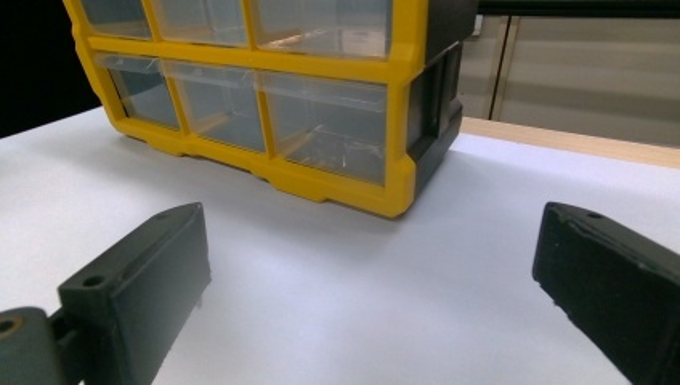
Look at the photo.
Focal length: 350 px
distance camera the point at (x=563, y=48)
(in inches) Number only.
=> 46.6
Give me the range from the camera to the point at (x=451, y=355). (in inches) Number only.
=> 7.1
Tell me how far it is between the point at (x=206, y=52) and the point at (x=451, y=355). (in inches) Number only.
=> 11.3
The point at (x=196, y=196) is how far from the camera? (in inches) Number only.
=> 12.6
